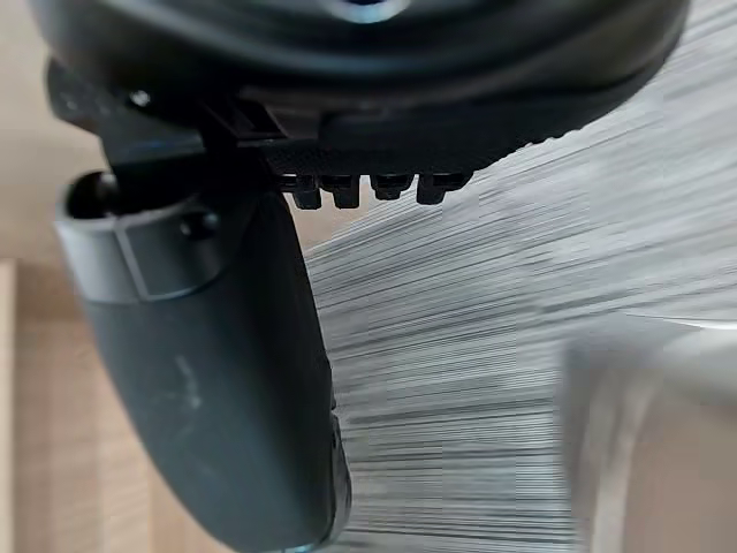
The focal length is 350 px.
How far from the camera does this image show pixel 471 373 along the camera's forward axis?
0.609 meters

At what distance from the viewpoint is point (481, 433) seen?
58.8 centimetres

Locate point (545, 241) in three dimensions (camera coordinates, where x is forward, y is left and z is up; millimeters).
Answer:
(576, -281, 65)

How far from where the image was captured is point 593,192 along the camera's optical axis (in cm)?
54.9

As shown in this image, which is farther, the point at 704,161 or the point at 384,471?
the point at 384,471

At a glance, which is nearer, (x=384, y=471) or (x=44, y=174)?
(x=44, y=174)

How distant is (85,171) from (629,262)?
2.396ft

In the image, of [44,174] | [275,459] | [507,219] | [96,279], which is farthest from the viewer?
[507,219]

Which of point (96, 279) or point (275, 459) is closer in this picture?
point (96, 279)

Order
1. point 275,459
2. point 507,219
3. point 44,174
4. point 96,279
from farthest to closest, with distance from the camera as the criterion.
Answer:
1. point 507,219
2. point 44,174
3. point 275,459
4. point 96,279

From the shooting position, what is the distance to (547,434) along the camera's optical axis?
21.29 inches

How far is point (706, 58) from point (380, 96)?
72.6 centimetres

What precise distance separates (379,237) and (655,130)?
1.587ft

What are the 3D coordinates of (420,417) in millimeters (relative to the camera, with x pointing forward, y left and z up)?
(644, -84, -252)

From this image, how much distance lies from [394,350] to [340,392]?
0.156 m

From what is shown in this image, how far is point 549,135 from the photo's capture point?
0.217 feet

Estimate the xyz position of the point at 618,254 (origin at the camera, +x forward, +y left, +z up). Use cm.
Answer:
(52.3, -36.5, 4.0)

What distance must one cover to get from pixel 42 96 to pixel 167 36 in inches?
16.79

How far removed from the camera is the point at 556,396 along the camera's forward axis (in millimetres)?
541

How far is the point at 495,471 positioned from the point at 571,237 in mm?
398

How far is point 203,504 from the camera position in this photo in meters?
0.073

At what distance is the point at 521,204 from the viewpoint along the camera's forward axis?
0.602 m

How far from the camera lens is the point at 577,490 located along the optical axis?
1.681ft
